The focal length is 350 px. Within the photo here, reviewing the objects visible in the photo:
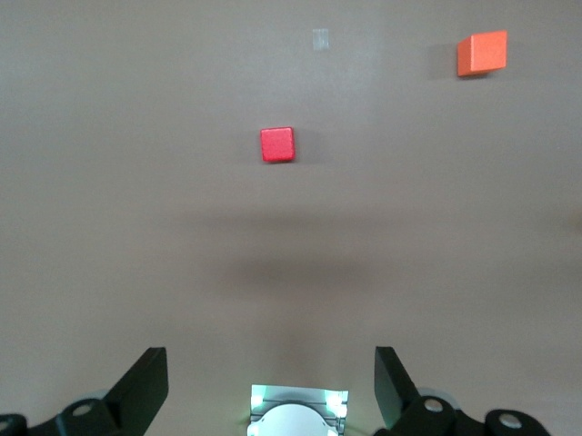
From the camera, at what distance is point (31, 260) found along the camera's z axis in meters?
0.66

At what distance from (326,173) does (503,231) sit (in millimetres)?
328

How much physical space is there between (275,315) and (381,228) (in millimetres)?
258

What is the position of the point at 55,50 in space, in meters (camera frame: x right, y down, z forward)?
(-0.381, -0.275, 0.560)

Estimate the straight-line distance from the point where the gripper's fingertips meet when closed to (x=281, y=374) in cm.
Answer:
59.6

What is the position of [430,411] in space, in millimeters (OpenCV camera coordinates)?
(40, 55, 101)

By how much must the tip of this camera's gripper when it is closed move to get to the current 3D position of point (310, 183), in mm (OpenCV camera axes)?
(39, -127, 440)

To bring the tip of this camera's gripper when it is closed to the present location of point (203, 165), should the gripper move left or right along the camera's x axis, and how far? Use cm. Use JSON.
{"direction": "left", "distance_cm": 14.4}

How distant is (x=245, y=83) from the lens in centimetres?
56.5

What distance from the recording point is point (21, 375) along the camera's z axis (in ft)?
2.39

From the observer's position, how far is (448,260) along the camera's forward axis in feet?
2.07

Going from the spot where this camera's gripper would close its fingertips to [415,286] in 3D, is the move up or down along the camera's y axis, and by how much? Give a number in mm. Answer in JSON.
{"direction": "down", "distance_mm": 57}

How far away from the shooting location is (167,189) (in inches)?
24.19

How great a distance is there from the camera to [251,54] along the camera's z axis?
0.55 metres

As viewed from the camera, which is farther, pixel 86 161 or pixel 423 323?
pixel 423 323

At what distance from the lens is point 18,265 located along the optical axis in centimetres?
66.1

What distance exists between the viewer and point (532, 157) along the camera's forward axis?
0.58m

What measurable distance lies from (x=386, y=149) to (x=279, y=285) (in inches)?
12.09

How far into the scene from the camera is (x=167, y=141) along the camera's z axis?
59.3cm

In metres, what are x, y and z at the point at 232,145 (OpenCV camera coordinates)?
(-0.103, -0.128, 0.591)

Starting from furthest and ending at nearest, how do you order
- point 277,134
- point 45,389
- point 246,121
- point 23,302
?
point 45,389 > point 23,302 > point 246,121 > point 277,134

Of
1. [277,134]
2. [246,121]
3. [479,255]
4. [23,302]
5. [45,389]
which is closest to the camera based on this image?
[277,134]

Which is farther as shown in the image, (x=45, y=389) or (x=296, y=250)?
(x=45, y=389)

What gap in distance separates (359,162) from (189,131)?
289 mm

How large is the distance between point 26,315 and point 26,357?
0.10 metres

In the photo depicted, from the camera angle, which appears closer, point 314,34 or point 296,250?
point 314,34

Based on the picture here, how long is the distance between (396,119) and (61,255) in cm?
65.0
